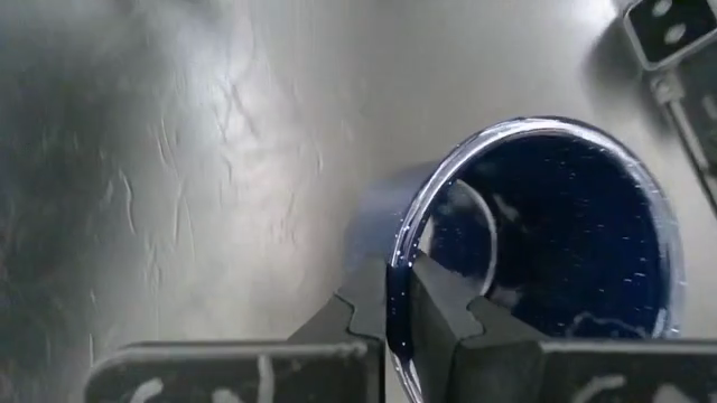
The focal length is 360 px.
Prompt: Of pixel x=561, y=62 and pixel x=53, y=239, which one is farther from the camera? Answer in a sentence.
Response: Pixel x=561, y=62 lies farther out.

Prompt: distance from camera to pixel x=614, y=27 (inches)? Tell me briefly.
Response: 9.2 inches from the camera.

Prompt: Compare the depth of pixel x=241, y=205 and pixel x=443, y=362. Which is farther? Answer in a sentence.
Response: It would be pixel x=241, y=205.

